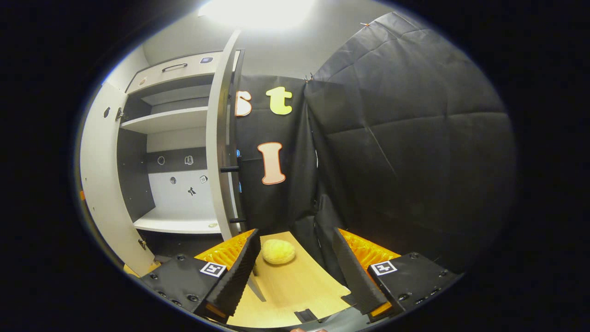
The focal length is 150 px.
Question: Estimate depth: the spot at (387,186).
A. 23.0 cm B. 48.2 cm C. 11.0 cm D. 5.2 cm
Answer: B

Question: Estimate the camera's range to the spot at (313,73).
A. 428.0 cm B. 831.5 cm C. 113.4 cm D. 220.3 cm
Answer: C

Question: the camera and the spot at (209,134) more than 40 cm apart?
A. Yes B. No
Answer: B

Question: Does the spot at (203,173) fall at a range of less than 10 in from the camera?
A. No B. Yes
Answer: A

